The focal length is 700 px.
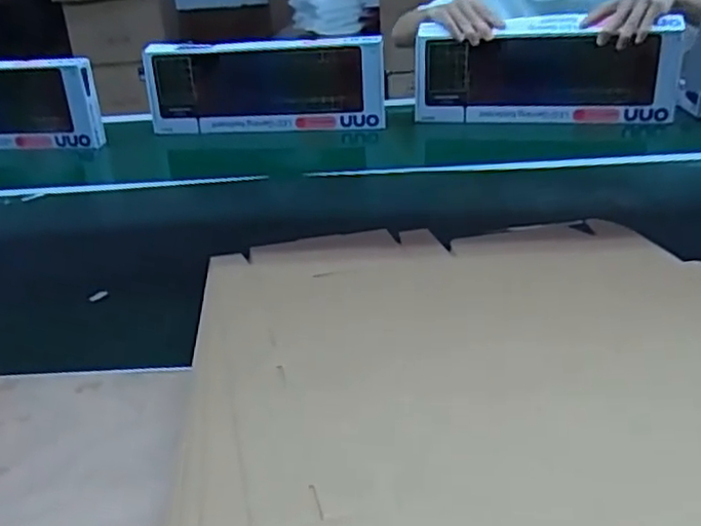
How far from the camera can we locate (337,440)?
19.27 inches

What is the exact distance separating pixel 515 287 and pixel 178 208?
2.110ft

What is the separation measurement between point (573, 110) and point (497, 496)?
1.061 m

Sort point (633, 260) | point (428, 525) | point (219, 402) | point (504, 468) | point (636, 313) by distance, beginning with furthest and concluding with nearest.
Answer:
point (633, 260), point (636, 313), point (219, 402), point (504, 468), point (428, 525)

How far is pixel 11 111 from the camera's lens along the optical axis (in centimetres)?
158.6

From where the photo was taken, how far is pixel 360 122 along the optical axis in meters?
1.396

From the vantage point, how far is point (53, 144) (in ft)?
4.616

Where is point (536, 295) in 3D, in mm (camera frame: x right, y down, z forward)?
(173, 30, 660)

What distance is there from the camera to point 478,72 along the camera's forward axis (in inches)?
53.05

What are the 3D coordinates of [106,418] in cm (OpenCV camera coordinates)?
(-21.3, 13.5, 60.3)

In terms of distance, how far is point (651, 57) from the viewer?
127.9 centimetres

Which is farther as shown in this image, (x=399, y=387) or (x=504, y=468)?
(x=399, y=387)

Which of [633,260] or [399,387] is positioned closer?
[399,387]

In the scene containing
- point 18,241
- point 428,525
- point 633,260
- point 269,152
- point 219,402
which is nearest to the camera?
point 428,525

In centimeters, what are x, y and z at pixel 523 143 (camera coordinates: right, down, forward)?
(34.4, -23.7, 140.7)

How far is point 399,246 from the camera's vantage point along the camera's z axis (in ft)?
2.531

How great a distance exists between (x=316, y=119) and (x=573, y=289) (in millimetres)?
853

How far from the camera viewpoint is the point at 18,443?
1.899 feet

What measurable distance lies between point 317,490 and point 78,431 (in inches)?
10.08

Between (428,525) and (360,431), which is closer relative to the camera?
(428,525)

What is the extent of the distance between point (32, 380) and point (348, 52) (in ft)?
2.949

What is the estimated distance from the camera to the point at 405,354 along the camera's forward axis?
23.22 inches

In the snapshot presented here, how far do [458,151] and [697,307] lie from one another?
0.856 meters
